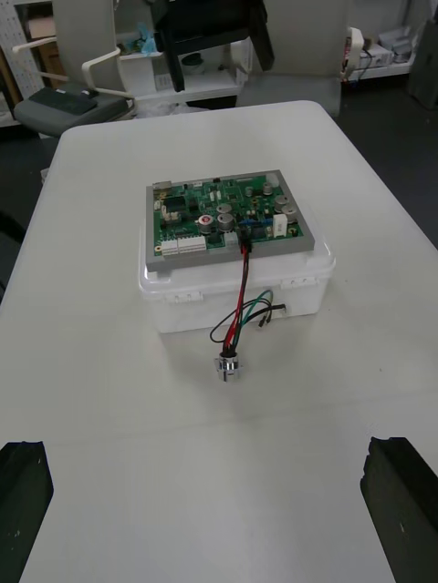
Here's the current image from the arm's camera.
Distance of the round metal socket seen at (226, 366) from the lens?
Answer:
41.8 cm.
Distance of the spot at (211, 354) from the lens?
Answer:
49.6 cm.
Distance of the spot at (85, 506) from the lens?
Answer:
37.6 cm.
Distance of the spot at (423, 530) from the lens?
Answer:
7.6 cm.
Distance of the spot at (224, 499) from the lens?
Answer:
37.4 cm.
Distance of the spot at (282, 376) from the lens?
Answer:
46.6 cm.
